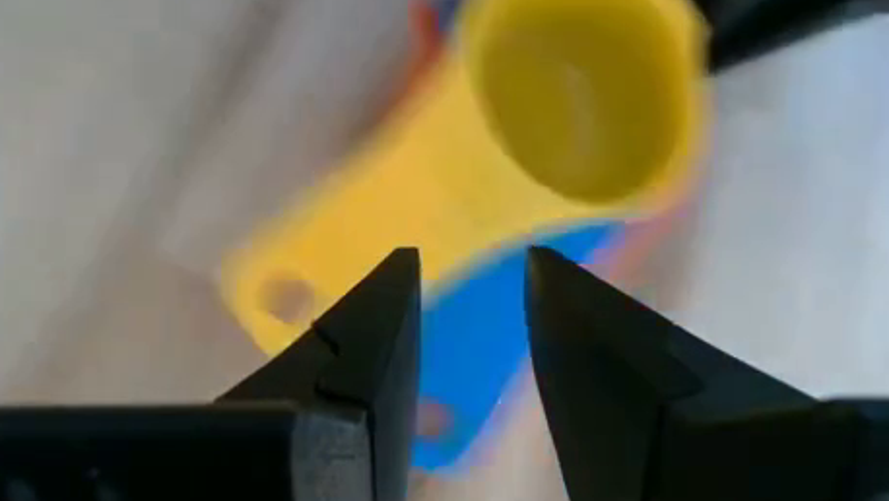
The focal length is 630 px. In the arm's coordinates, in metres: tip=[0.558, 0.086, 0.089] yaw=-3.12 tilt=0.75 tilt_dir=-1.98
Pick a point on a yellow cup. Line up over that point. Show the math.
Yellow cup: pixel (538, 142)
Where the gripper would land: (347, 310)
Gap right in the picture: about 0.037 m
Gap up in the picture: about 0.040 m
Picture right, in the arm's axes = (cos(yaw), sin(yaw)) = (cos(-3.12), sin(-3.12)) = (-1.000, -0.022)
Picture up, in the arm's axes = (-sin(yaw), cos(yaw)) = (0.022, -1.000)
Move = gap right * picture right + gap up * picture up = 0.037 * (-1.000, -0.022) + 0.040 * (0.022, -1.000) = (-0.036, -0.041) m
New position = tip + move = (0.558, 0.086) + (-0.036, -0.041) = (0.522, 0.045) m
Length of the move = sqrt((-0.036)^2 + (-0.041)^2) = 0.055 m
Lined up before the move (within 0.02 m)? 0.055 >= 0.02, so no
